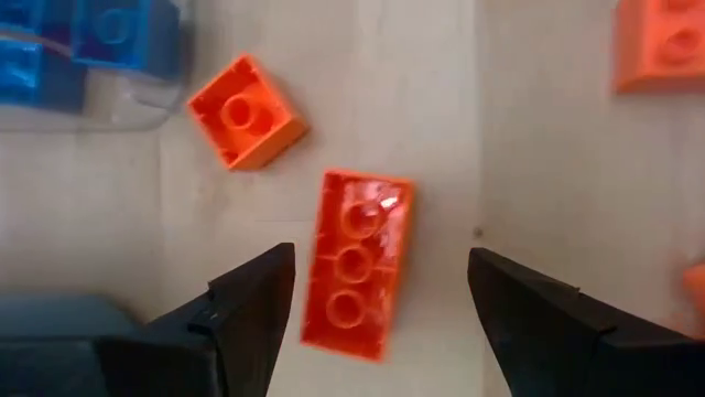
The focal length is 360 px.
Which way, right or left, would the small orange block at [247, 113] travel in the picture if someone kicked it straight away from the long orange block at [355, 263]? left
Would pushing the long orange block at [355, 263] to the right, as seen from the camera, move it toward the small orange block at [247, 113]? no
